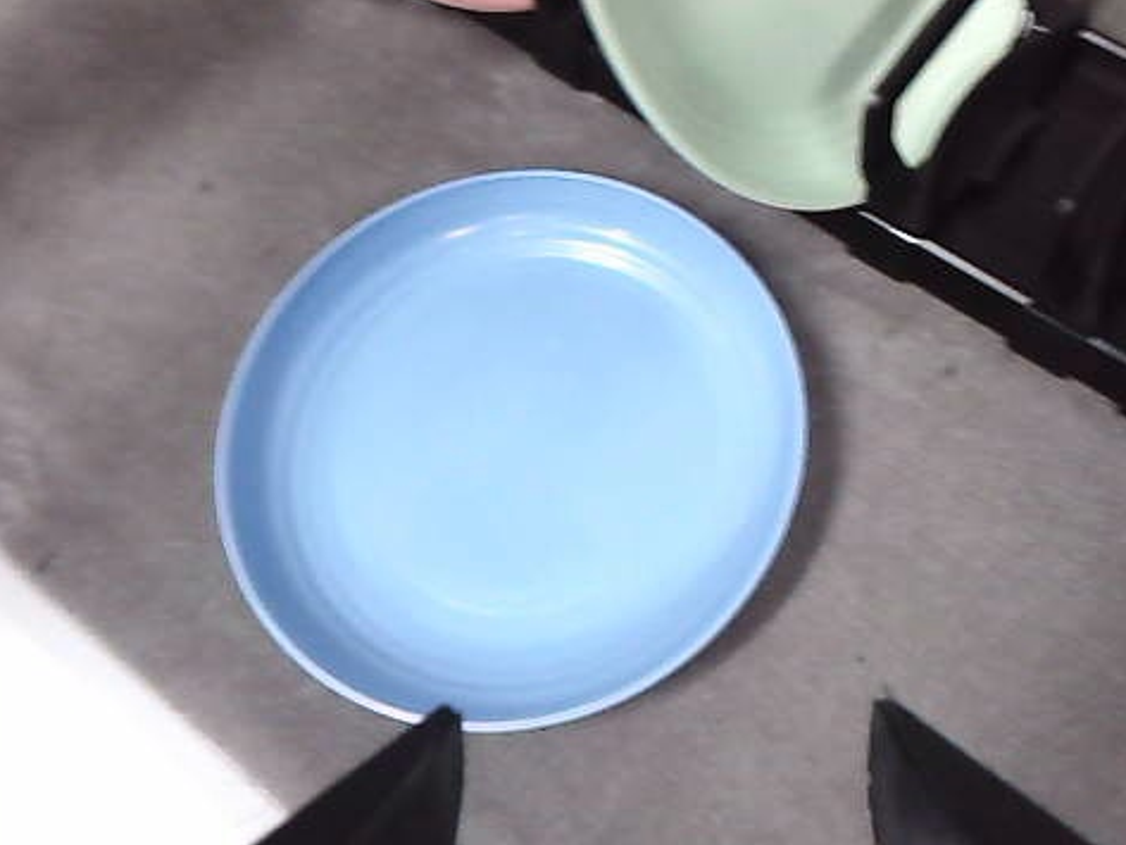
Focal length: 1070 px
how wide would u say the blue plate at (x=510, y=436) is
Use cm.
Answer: 19.9
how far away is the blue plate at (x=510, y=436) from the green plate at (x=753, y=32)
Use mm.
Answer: 159
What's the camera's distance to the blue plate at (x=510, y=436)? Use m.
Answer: 0.381
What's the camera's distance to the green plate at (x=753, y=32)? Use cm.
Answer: 35.7
